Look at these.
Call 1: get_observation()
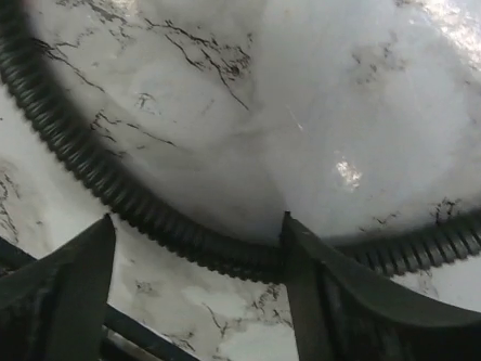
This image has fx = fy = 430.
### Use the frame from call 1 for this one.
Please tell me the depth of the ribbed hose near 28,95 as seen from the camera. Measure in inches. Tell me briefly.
The ribbed hose near 28,95 sits 5.0 in from the camera.

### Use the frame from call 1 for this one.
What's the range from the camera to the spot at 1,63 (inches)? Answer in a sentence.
The spot at 1,63 has a depth from the camera of 4.9 in.

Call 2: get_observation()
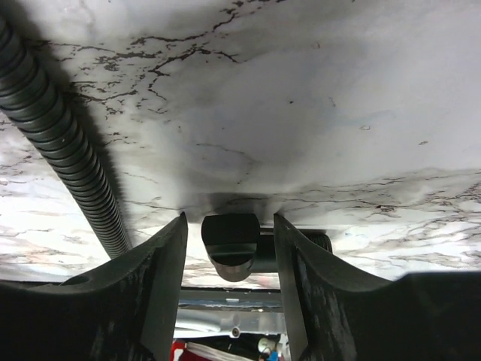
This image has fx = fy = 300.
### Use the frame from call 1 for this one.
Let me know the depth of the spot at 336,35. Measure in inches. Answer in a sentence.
The camera is separated from the spot at 336,35 by 4.8 in.

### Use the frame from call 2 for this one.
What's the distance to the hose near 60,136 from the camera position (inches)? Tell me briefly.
The depth of the hose near 60,136 is 3.3 in.

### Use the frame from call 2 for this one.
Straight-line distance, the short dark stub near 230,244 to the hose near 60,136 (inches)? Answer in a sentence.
The direct distance between the short dark stub near 230,244 and the hose near 60,136 works out to 2.9 in.

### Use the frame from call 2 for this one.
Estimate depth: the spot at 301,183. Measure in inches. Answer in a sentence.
The spot at 301,183 lies at roughly 4.6 in from the camera.

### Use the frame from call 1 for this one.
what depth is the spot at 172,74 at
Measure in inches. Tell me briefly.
The spot at 172,74 sits 5.1 in from the camera.

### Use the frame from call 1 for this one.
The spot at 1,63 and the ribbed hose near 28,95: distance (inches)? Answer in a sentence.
The 3D distance between the spot at 1,63 and the ribbed hose near 28,95 comes to 0.5 in.

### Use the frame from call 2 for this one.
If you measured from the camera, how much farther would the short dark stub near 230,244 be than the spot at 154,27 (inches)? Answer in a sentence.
The short dark stub near 230,244 is more remote from the camera than the spot at 154,27 by 2.4 in.

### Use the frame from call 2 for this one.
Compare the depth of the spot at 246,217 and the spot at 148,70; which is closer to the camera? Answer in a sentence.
The spot at 246,217 and the spot at 148,70 differ in depth, and the closer of them is the spot at 148,70.

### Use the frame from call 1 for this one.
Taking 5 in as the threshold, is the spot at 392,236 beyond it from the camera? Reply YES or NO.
YES.

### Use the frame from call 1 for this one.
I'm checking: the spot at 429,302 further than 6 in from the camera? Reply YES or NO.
NO.

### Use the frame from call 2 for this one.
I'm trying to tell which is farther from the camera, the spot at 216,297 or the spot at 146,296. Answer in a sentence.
From the camera's viewpoint, the farther of the spot at 216,297 and the spot at 146,296 is the spot at 216,297.

